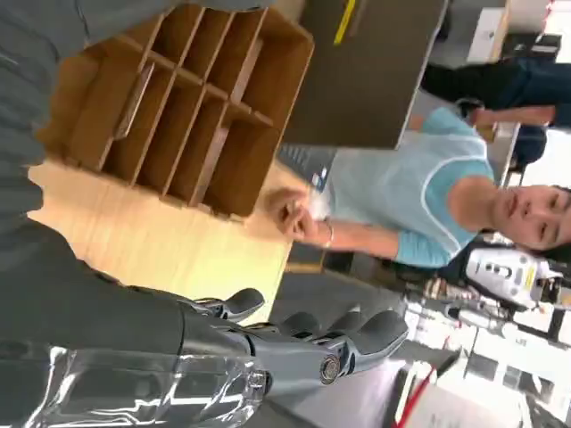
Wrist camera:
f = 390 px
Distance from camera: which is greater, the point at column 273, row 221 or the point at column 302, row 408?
The point at column 302, row 408
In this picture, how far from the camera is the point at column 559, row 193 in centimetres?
About 78.4 cm
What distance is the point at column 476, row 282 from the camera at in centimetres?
About 198.1 cm
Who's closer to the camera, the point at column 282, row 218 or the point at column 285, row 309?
The point at column 282, row 218
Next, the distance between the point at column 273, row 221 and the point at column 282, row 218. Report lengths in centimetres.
About 1.7 cm
